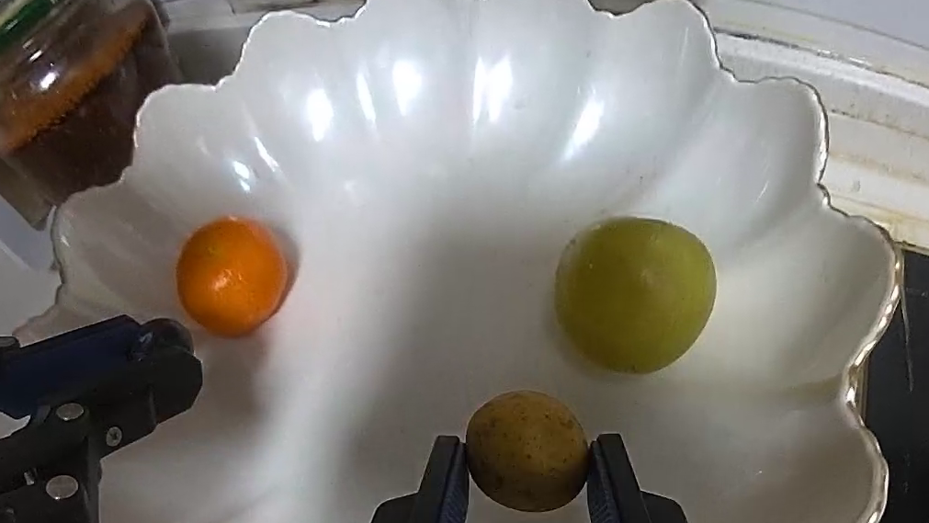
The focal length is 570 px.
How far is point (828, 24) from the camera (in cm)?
19.3
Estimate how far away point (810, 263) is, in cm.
14.9
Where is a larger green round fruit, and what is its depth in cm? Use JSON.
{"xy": [634, 292], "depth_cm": 14.9}
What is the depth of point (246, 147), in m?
0.22
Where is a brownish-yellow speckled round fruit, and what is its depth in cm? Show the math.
Location: (527, 450)
Edges: (467, 451), (589, 451)
Apparent size = 589 - 467 = 122 px
Real size: about 2.5 cm
Distance = focal length * real size / apparent size = 570 * 2.5 / 122 = 11.7 cm
